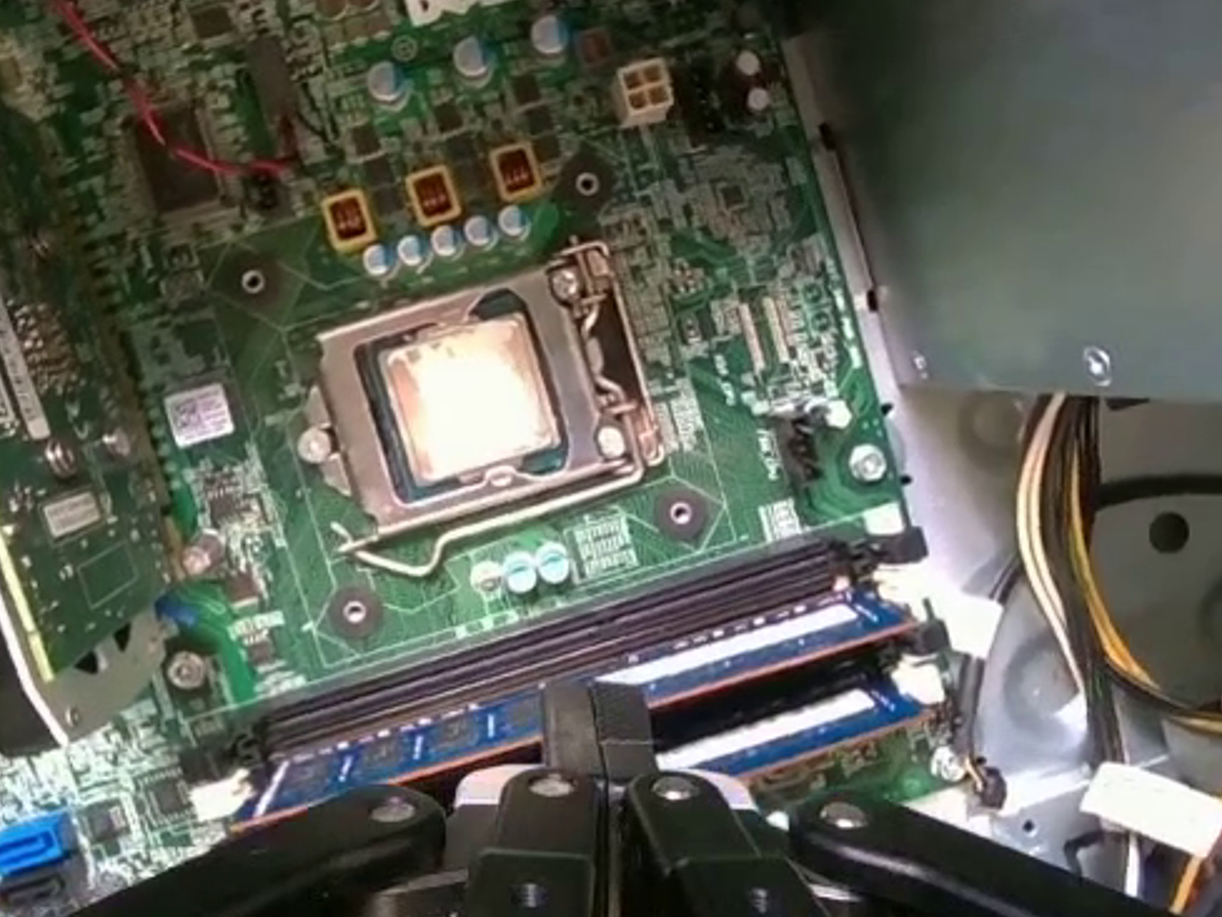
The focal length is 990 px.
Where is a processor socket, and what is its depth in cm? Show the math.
Position in the image: (484, 399)
Opposite edges: (315, 461), (633, 355)
Span in the image = sqrt((633 - 315)**2 + (461 - 355)**2) = 335 px
Real span ~ 7.3 cm
Depth = focal length * real span / span in the image = 990 * 7.3 / 335 = 21.6 cm
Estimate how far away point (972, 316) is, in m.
0.19
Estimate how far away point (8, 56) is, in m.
0.21
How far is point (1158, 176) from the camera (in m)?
0.13
